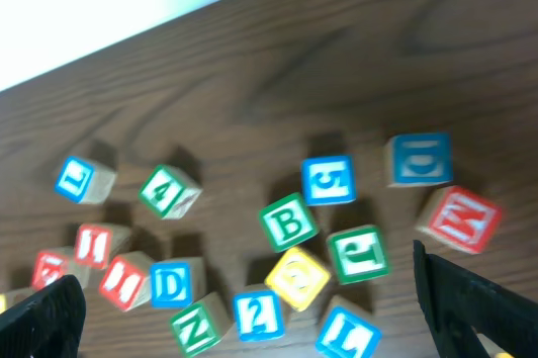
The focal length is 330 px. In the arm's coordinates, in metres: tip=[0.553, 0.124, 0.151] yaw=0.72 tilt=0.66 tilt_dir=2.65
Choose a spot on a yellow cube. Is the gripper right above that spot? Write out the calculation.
Yellow cube: at (297, 278)
Where the gripper would land: (290, 263)
Error right in the picture ≈ 0.005 m
Error up in the picture ≈ -0.010 m
Picture right, in the arm's axes = (cos(yaw), sin(yaw)) = (cos(0.72), sin(0.72)) = (0.752, 0.659)
Picture up, in the arm's axes = (-sin(yaw), cos(yaw)) = (-0.659, 0.752)
Move = error right × picture right + error up × picture up = 0.005 × (0.752, 0.659) + (-0.010) × (-0.659, 0.752) = (0.010, -0.004) m
Target = tip + move = (0.553, 0.124) + (0.010, -0.004) = (0.563, 0.120) m
Distance to move = √(0.010² + (-0.004)²) = 0.011 m
Lined up (within 0.02 m)? 0.011 < 0.02, so yes
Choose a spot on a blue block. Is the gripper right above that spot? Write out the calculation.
Blue block: at (327, 171)
Where the gripper would land: (290, 263)
Error right in the picture ≈ 0.025 m
Error up in the picture ≈ 0.059 m
Picture right, in the arm's axes = (cos(yaw), sin(yaw)) = (cos(0.72), sin(0.72)) = (0.752, 0.659)
Picture up, in the arm's axes = (-sin(yaw), cos(yaw)) = (-0.659, 0.752)
Move = error right × picture right + error up × picture up = 0.025 × (0.752, 0.659) + 0.059 × (-0.659, 0.752) = (-0.020, 0.061) m
Target = tip + move = (0.553, 0.124) + (-0.020, 0.061) = (0.533, 0.185) m
Distance to move = √((-0.020)² + 0.061²) = 0.064 m
Lined up (within 0.02 m)? 0.064 ≥ 0.02, so no
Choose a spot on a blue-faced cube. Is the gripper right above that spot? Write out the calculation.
Blue-faced cube: at (419, 152)
Where the gripper would land: (290, 263)
Error right in the picture ≈ 0.080 m
Error up in the picture ≈ 0.068 m
Picture right, in the arm's axes = (cos(yaw), sin(yaw)) = (cos(0.72), sin(0.72)) = (0.752, 0.659)
Picture up, in the arm's axes = (-sin(yaw), cos(yaw)) = (-0.659, 0.752)
Move = error right × picture right + error up × picture up = 0.080 × (0.752, 0.659) + 0.068 × (-0.659, 0.752) = (0.015, 0.104) m
Target = tip + move = (0.553, 0.124) + (0.015, 0.104) = (0.568, 0.228) m
Distance to move = √(0.015² + 0.104²) = 0.105 m
Lined up (within 0.02 m)? 0.105 ≥ 0.02, so no
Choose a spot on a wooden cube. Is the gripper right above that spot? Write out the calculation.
Wooden cube: at (124, 287)
Where the gripper would land: (290, 263)
Error right in the picture ≈ -0.121 m
Error up in the picture ≈ -0.021 m
Picture right, in the arm's axes = (cos(yaw), sin(yaw)) = (cos(0.72), sin(0.72)) = (0.752, 0.659)
Picture up, in the arm's axes = (-sin(yaw), cos(yaw)) = (-0.659, 0.752)
Move = error right × picture right + error up × picture up = -0.121 × (0.752, 0.659) + (-0.021) × (-0.659, 0.752) = (-0.077, -0.096) m
Target = tip + move = (0.553, 0.124) + (-0.077, -0.096) = (0.476, 0.028) m
Distance to move = √((-0.077)² + (-0.096)²) = 0.123 m
Lined up (within 0.02 m)? 0.123 ≥ 0.02, so no
